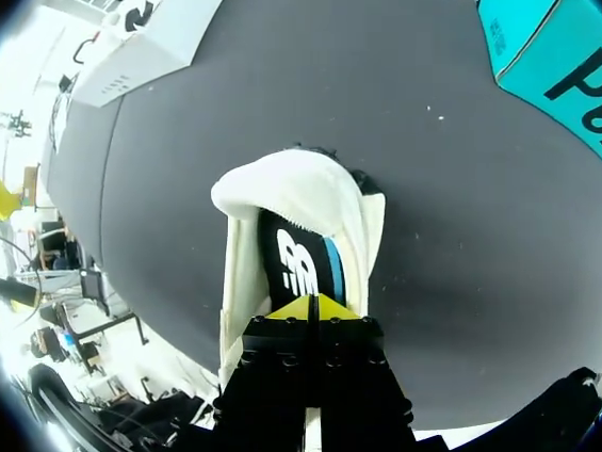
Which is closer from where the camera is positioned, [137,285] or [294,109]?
[294,109]

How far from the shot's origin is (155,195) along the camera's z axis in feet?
0.823

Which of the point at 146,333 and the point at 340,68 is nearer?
the point at 340,68

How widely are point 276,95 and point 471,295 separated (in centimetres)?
25.9

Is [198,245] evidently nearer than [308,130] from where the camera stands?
No

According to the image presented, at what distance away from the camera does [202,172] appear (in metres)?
0.221

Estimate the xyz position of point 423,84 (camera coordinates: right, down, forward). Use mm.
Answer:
(106, -123, 148)

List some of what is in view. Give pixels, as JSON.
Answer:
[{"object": "sneaker", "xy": [293, 192]}]

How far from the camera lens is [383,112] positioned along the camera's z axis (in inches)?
6.40

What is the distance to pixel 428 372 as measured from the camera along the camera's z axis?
164mm

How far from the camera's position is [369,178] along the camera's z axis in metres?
0.171

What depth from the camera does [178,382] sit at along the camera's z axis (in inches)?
58.58

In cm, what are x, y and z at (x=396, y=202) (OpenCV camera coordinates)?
(7.5, -1.9, 16.6)

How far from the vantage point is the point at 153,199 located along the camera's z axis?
25.2 centimetres

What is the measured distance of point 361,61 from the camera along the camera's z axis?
162mm

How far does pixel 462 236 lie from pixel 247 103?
0.769ft

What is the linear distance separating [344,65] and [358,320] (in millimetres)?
205

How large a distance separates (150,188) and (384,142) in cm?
28.6
